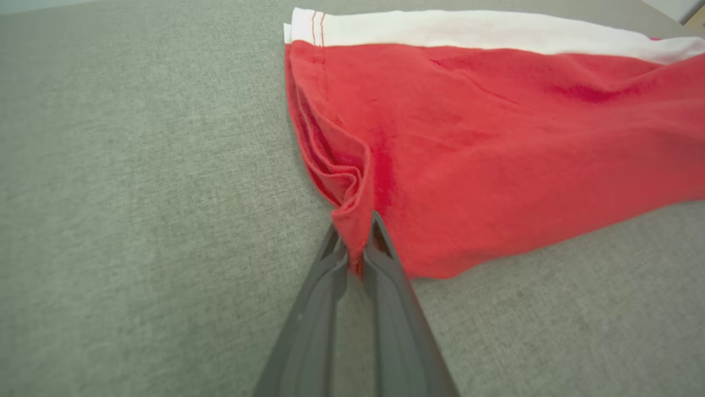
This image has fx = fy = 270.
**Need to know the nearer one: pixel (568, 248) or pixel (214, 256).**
Pixel (214, 256)

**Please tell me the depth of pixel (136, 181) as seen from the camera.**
10.3cm

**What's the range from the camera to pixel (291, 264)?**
9.4cm

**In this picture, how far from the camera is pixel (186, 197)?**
10.1cm

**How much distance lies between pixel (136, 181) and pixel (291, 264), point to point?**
7.0cm

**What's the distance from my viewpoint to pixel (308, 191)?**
10.8cm

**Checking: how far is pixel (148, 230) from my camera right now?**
9.4cm

